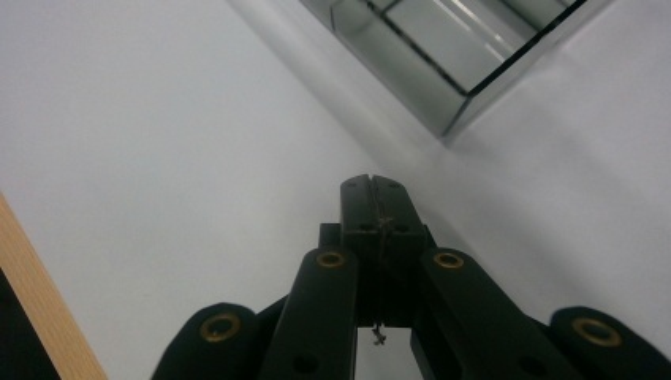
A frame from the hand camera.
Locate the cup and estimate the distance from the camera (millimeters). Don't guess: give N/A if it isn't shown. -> N/A
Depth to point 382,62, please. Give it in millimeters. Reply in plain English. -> Point 382,62 appears at a camera distance of 129 mm.
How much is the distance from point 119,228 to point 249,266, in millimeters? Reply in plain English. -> The actual distance between point 119,228 and point 249,266 is close to 58 mm.
